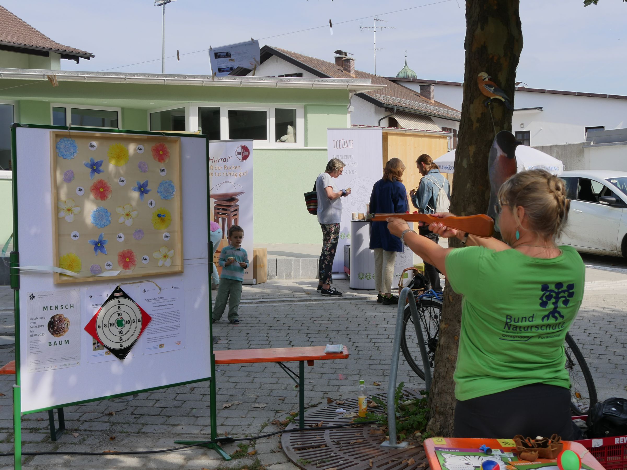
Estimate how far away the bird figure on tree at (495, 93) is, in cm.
361.1
